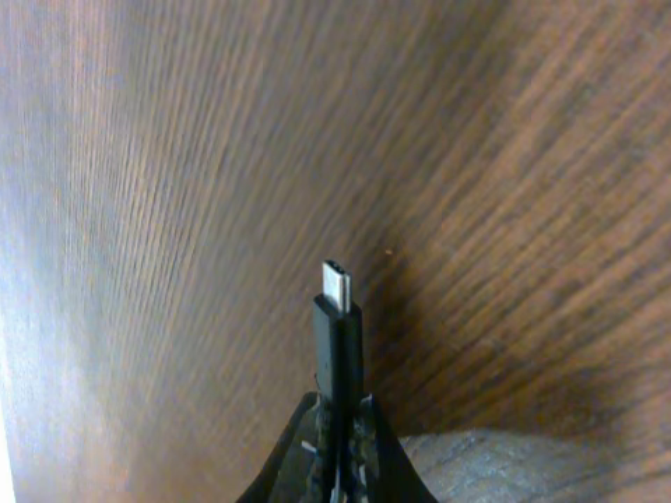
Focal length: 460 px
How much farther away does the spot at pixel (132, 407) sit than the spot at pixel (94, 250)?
approx. 0.03 m
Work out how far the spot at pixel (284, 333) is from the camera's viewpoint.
approx. 0.11 m
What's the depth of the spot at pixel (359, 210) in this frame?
approx. 0.08 m
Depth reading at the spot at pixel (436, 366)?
approx. 0.08 m
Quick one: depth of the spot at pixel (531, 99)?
approx. 0.06 m
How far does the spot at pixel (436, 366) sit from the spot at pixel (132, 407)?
approx. 0.15 m
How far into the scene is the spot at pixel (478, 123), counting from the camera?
approx. 0.07 m
